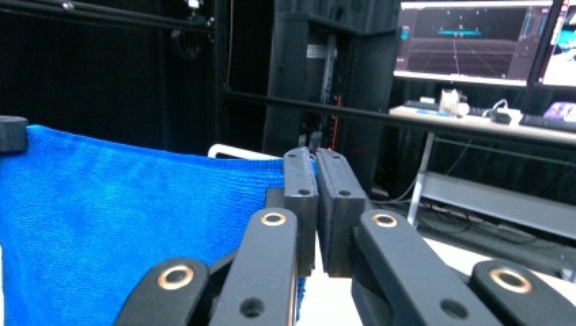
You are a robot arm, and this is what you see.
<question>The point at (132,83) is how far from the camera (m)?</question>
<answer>1.31</answer>
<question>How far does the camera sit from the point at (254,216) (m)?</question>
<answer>0.07</answer>
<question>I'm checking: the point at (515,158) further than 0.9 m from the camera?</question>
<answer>Yes</answer>
